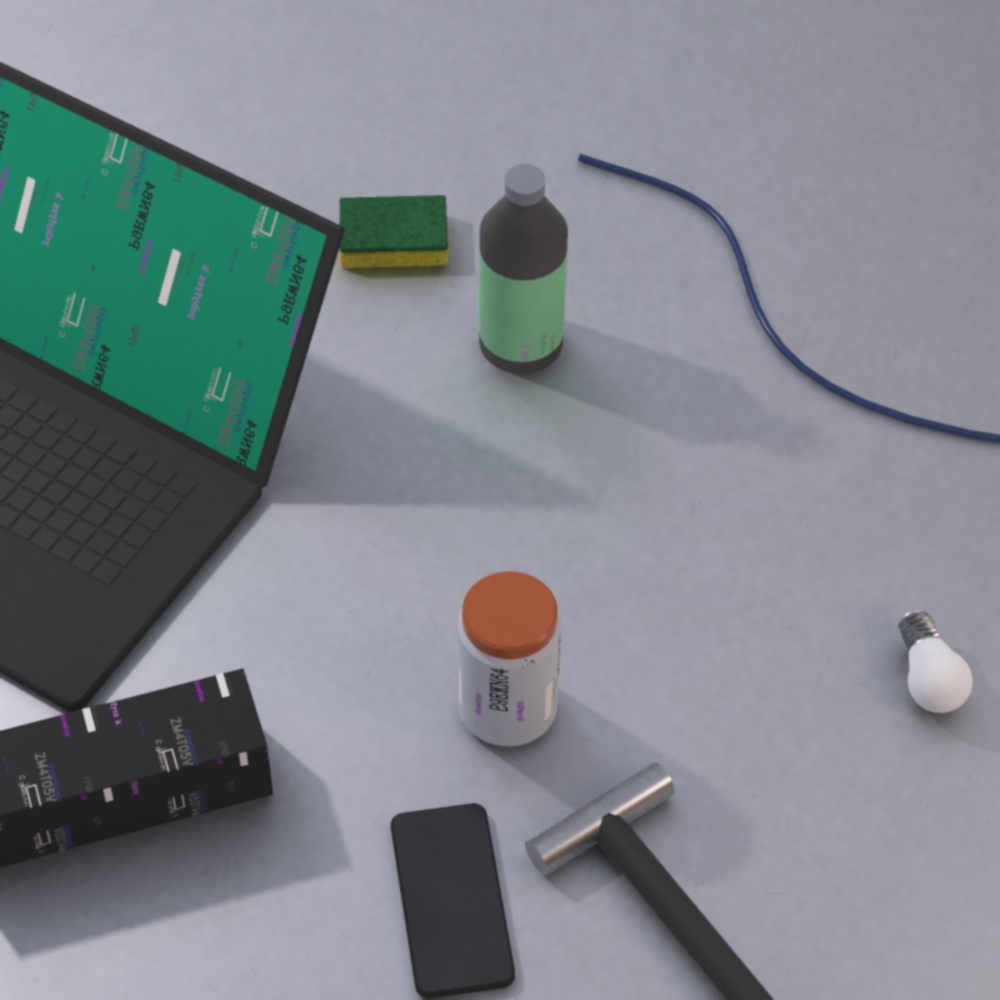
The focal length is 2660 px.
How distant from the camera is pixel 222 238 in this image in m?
1.98

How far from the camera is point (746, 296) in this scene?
7.050 feet

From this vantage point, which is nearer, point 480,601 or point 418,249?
point 480,601

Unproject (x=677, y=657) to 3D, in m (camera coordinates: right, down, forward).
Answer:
(0.130, 0.115, 1.944)

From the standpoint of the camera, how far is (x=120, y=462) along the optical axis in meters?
2.03

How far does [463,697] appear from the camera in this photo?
1.88 m

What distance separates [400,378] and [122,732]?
0.41m

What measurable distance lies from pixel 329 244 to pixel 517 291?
0.530 feet

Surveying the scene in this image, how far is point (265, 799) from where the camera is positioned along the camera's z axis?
1.87 meters

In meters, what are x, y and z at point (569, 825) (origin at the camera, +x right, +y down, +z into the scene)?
(0.048, 0.224, 1.831)

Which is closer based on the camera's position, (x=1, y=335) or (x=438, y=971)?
(x=438, y=971)

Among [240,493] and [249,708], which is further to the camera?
[240,493]

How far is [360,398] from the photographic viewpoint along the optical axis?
2.08 meters

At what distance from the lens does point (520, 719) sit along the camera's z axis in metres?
1.86

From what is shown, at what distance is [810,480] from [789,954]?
402 millimetres

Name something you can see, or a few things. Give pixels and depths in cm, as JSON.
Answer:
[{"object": "phone", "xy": [452, 901], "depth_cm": 181.7}, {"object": "sponge", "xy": [393, 231], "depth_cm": 215.3}]

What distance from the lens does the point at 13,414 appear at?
205.5 cm

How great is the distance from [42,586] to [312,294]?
0.963 ft
